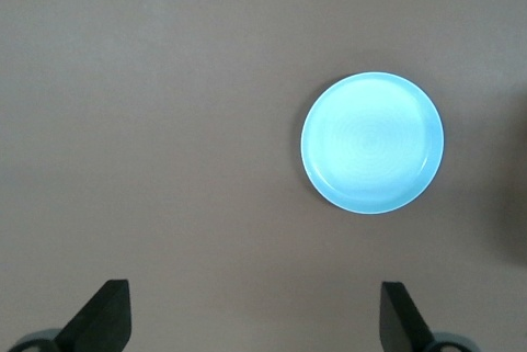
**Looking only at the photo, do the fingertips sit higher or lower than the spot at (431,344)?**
higher

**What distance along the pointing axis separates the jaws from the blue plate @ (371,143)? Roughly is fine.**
40 cm

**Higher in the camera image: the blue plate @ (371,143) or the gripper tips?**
the blue plate @ (371,143)

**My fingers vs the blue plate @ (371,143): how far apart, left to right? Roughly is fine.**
13 cm right

